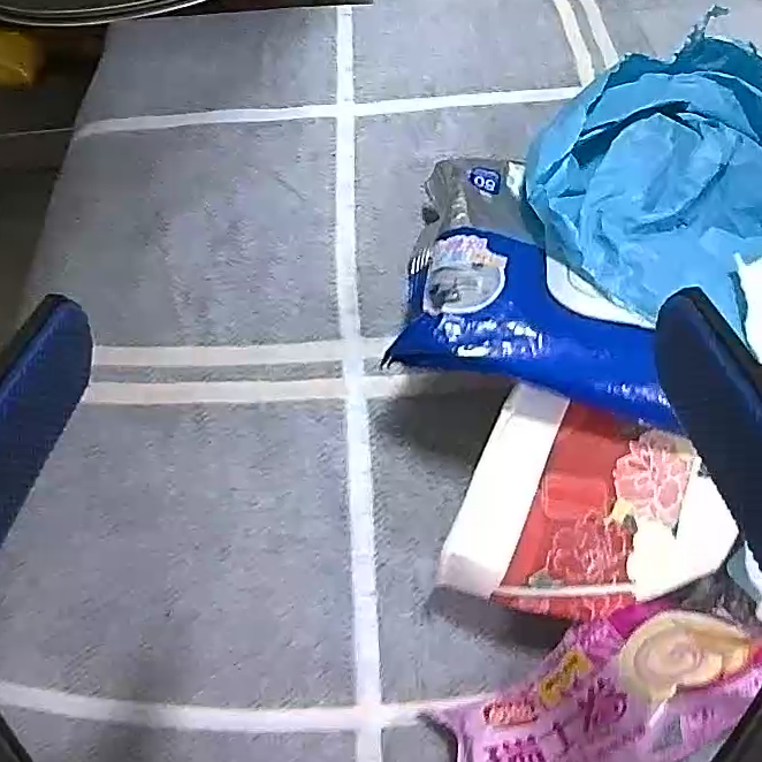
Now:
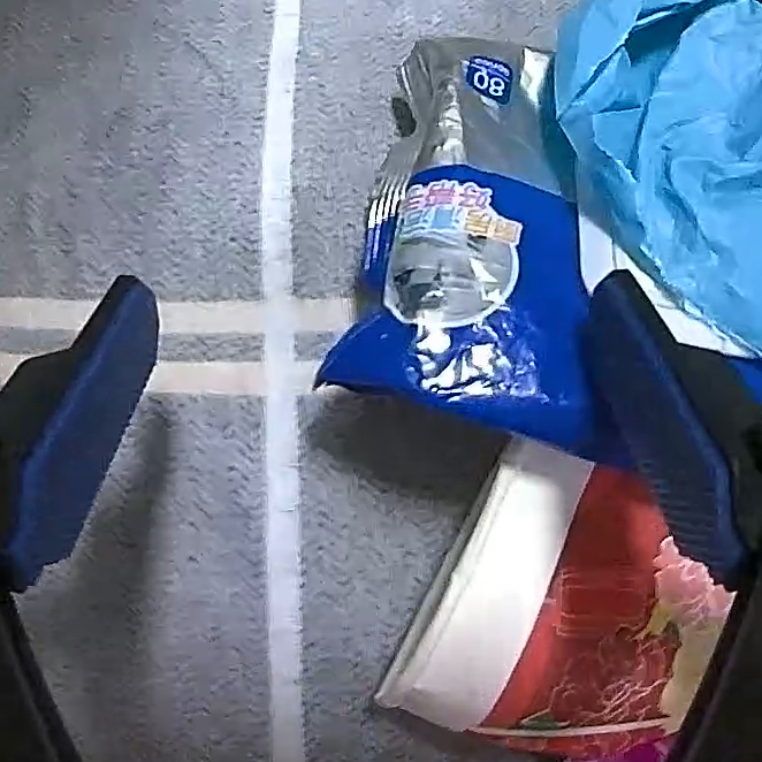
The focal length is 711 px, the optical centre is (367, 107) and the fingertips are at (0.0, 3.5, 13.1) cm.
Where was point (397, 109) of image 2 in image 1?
[425, 212]
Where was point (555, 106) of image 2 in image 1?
[527, 193]
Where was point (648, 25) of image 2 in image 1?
[588, 139]
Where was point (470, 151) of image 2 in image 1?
[472, 220]
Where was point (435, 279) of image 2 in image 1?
[453, 288]
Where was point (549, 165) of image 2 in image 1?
[525, 228]
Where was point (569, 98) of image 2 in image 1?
[533, 184]
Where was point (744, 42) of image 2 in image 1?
[655, 141]
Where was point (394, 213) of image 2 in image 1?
[426, 264]
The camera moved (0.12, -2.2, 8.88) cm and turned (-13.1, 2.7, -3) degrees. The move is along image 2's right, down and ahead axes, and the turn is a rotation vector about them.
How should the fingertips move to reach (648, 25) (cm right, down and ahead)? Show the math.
Same point in image 1: (588, 139)
Lens distortion: too large to triangulate
Depth ≈ 16.2 cm
Right of the camera ≈ 6.8 cm
Down from the camera ≈ -2.0 cm
Offset = (right, down, depth) - fingertips = (6.8, -2.0, 16.2) - (0.0, 3.5, 13.1) = (6.8, -5.5, 3.1) cm
Would the fingertips close on that exact spot? no
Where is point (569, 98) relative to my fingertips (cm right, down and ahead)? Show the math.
Same point in image 1: (533, 184)
Lens distortion: small
With the camera's turn undone = (533, 184) rotated by (13.1, -2.7, 3) degrees = (498, 28)
Disparity in x = 498 - 569 = -71 px
Pixels from centre = 498 - 367 = 131 px
Depth = (focal length * move right - pixels from centre * move ahead) / disparity = (711 * 0.12 - 131 * 8.88) / (-71) = (85.32 - 1163.28) / (-71) = -1077.96 / (-71) = 15.2 cm
Right of the camera = (x - centre x) * depth / focal length = (569 - 367) * 15.2 / 711 = 4.3 cm
Down from the camera = (y - centre y) * depth / focal length = (98 - 107) * 15.2 / 711 = -0.2 cm
Offset = (right, down, depth) - fingertips = (4.3, -0.2, 15.2) - (0.0, 3.5, 13.1) = (4.3, -3.7, 2.1) cm
Would the fingertips close on that exact spot? no
